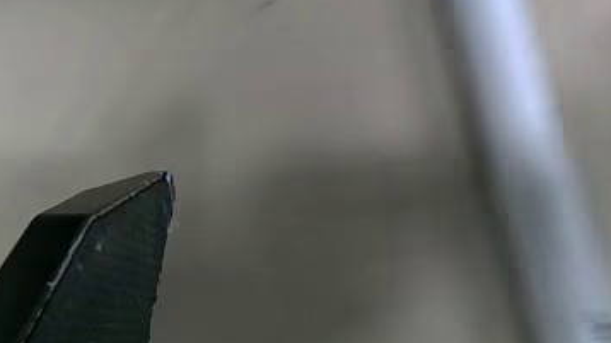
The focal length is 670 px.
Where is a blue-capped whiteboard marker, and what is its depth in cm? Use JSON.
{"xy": [558, 263], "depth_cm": 12.3}
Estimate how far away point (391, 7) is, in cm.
14.8
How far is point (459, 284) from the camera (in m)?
0.130
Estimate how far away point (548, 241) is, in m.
0.124
